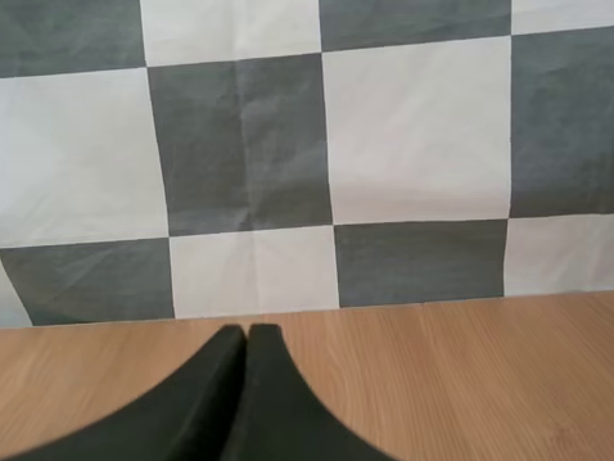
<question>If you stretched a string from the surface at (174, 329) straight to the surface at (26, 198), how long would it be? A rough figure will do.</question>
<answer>185mm</answer>
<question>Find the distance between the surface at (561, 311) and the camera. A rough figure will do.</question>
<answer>444mm</answer>
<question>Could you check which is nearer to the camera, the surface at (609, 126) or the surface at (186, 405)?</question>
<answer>the surface at (186, 405)</answer>
